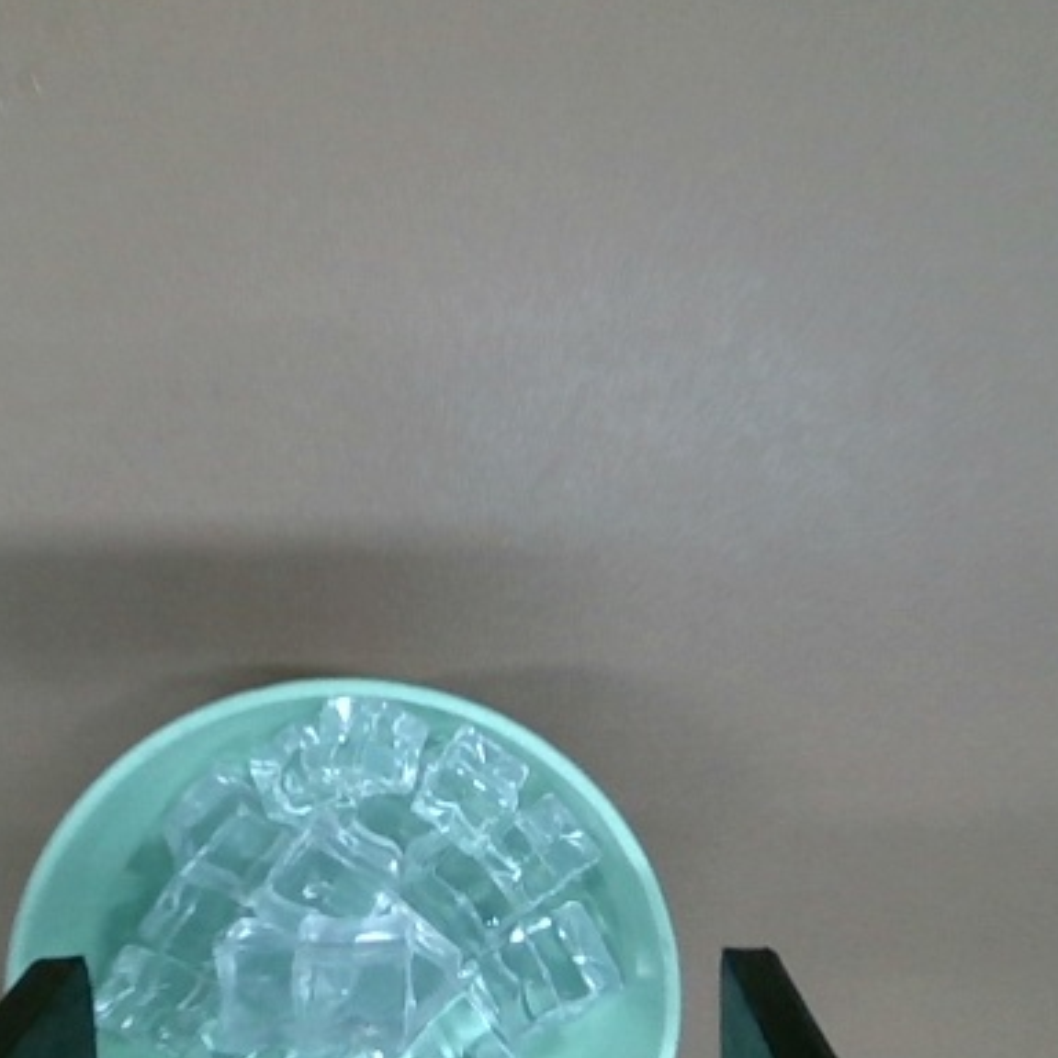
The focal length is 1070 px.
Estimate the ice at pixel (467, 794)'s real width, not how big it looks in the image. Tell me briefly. The ice at pixel (467, 794): about 20 millimeters.
